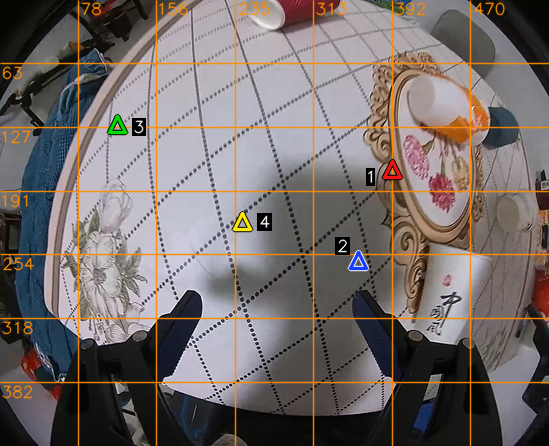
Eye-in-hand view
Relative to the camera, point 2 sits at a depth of 194mm.
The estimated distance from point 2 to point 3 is 322mm.
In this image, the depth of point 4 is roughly 188mm.
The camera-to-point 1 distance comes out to 199mm.
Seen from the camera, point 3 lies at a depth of 179mm.
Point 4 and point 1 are 169mm apart.
